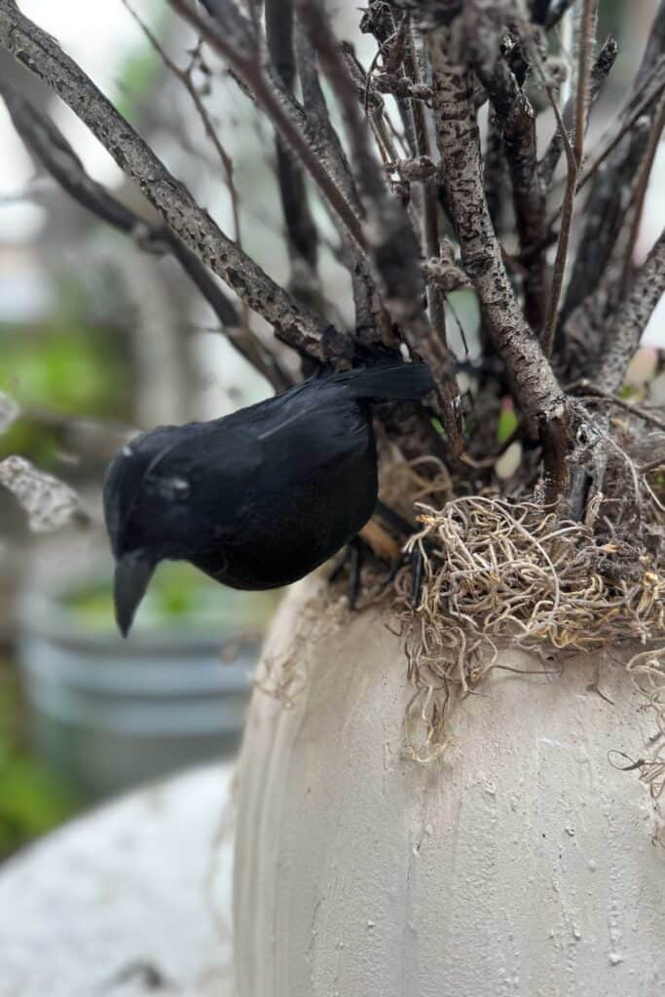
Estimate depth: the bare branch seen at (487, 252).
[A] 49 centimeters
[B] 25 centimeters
[A]
